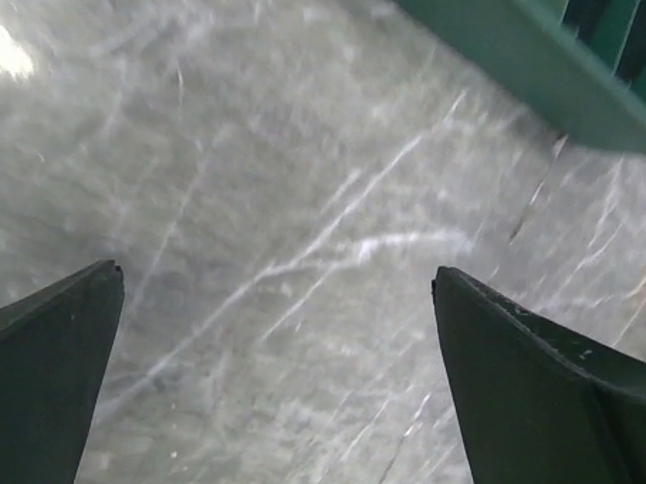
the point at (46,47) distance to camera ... 8.2 inches
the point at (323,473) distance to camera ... 13.3 inches
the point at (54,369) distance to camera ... 4.3 inches
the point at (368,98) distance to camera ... 12.0 inches
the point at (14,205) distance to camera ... 8.4 inches
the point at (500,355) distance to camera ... 4.2 inches
